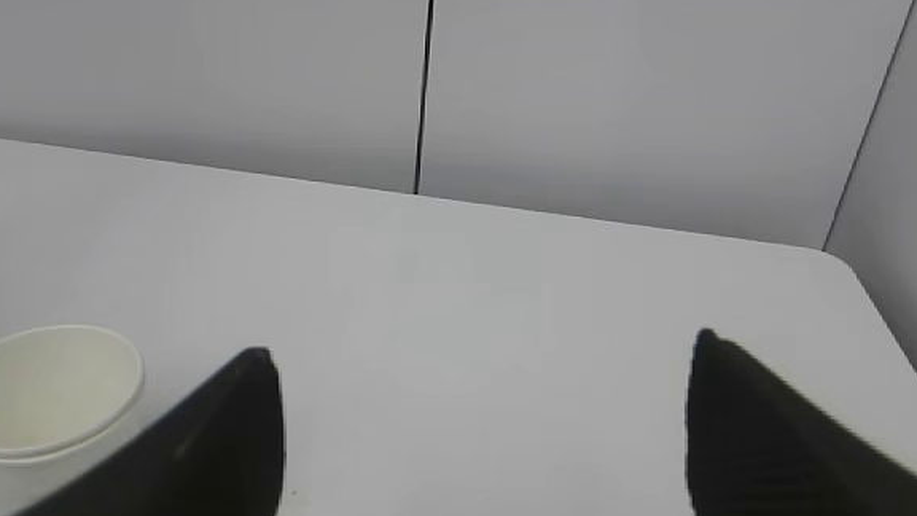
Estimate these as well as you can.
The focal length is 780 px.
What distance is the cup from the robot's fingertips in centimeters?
29.7 cm.
